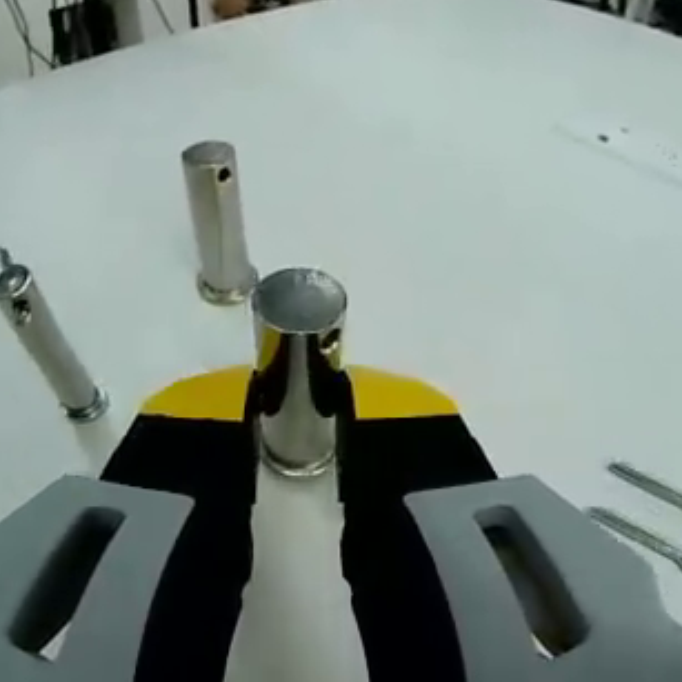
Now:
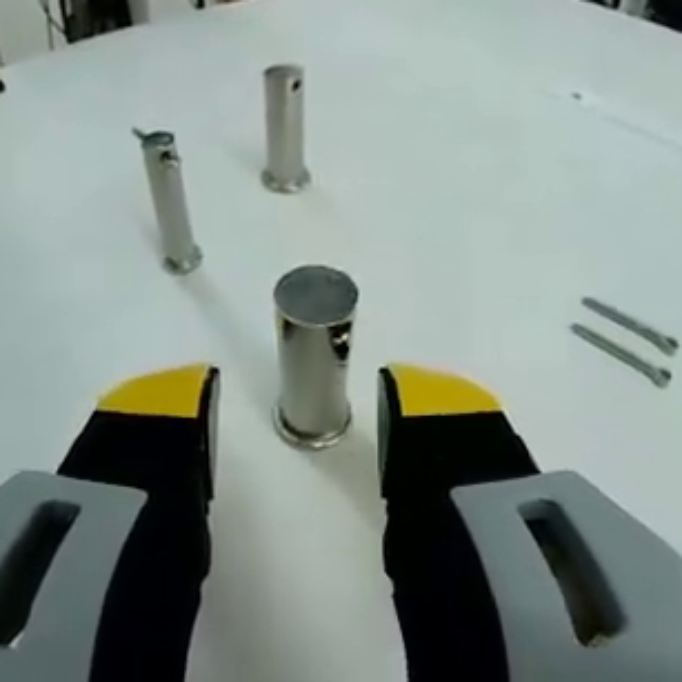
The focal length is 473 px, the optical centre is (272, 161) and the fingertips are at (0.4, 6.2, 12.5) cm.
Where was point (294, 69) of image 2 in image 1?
[221, 152]
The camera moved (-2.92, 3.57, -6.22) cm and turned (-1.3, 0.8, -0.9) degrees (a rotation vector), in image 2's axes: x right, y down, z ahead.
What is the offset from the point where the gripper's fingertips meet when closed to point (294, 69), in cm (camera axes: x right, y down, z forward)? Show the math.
In image 1: (221, 152)
Lens distortion: small
Without the rotation = (221, 152) rotated by (1.3, -0.8, 0.9) degrees = (215, 140)
Disparity in x = 215 - 294 = -79 px
Pixels from centre = 215 - 272 = -57 px
Depth = (focal length * move right - pixels from centre * move ahead) / disparity = (473 * (-2.92) - (-57) * (-6.22)) / (-79) = (-1381.16 - 354.54) / (-79) = -1735.7 / (-79) = 22.0 cm
Right of the camera = (x - centre x) * depth / focal length = (294 - 272) * 22.0 / 473 = 1.0 cm
Down from the camera = (y - centre y) * depth / focal length = (69 - 161) * 22.0 / 473 = -4.3 cm
Offset = (right, down, depth) - fingertips = (1.0, -4.3, 22.0) - (0.4, 6.2, 12.5) = (0.6, -10.5, 9.5) cm
Between the fingers? no
